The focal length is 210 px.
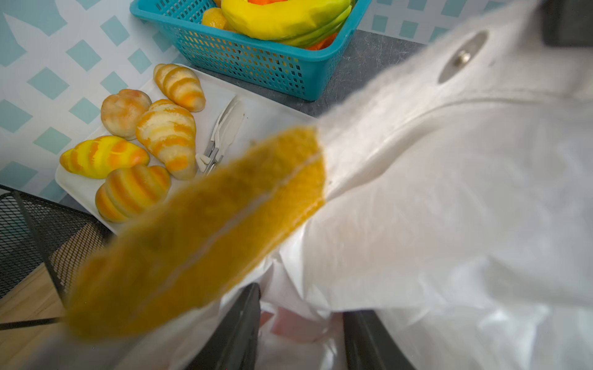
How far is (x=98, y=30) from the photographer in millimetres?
315

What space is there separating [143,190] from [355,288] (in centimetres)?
29.3

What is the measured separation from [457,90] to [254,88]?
14.02 inches

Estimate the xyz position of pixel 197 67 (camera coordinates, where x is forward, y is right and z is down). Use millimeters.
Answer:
(408, -202, -205)

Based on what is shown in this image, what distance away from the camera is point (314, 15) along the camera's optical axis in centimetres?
22.7

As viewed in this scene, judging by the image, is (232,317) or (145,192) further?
(145,192)

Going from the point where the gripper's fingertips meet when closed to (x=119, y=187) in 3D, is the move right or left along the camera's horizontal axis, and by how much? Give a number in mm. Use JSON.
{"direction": "left", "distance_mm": 220}

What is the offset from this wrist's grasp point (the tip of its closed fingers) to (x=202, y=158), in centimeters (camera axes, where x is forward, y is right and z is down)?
(17.1, -12.4, -7.5)

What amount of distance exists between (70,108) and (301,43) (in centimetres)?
36.5

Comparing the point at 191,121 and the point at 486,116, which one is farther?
the point at 191,121

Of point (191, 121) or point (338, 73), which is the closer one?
point (191, 121)

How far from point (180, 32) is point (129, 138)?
0.575 ft

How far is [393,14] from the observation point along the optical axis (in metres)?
0.41

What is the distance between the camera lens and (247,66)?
33.0 cm

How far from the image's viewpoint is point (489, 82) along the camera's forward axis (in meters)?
0.07

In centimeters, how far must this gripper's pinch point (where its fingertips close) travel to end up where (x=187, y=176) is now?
26.4

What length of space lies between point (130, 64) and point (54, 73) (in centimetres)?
10.1

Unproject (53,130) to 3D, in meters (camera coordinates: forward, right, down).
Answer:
(0.312, -0.371, -0.067)

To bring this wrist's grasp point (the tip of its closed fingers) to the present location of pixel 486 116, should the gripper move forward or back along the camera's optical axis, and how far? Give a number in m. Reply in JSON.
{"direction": "back", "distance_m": 0.026}

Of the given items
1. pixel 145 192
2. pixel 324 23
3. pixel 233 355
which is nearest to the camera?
pixel 233 355

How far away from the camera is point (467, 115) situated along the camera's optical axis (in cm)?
6.9

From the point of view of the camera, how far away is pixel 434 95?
0.06 m

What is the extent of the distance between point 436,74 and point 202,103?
365mm

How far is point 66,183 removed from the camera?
1.008 feet

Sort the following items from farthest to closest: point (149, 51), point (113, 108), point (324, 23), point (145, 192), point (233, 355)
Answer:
1. point (149, 51)
2. point (113, 108)
3. point (145, 192)
4. point (324, 23)
5. point (233, 355)

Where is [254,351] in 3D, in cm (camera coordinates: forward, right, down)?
(8.5, -1.9, 6.6)

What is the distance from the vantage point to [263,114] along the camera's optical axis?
13.36 inches
